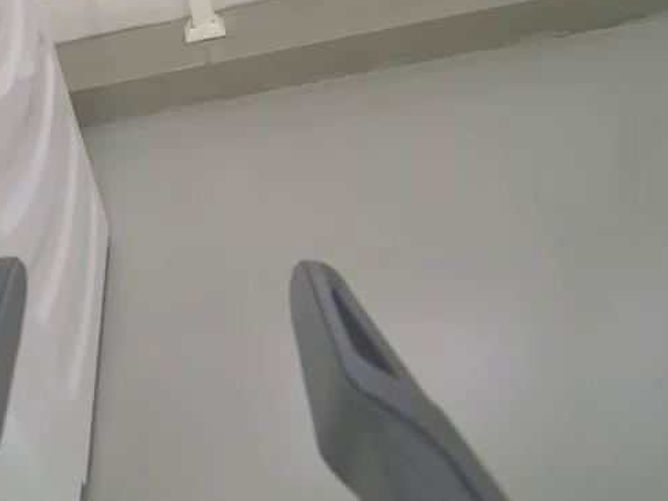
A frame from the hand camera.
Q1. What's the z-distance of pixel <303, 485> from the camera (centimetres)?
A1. The camera is 59.0 centimetres from pixel <303, 485>.

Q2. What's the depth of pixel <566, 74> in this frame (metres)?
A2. 1.138 metres.

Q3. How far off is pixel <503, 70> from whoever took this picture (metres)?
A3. Looks like 1.167 metres.

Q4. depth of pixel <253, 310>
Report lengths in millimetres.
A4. I'd estimate 761 millimetres.

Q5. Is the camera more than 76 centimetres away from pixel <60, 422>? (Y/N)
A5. N

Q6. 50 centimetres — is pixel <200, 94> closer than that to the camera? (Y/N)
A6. N

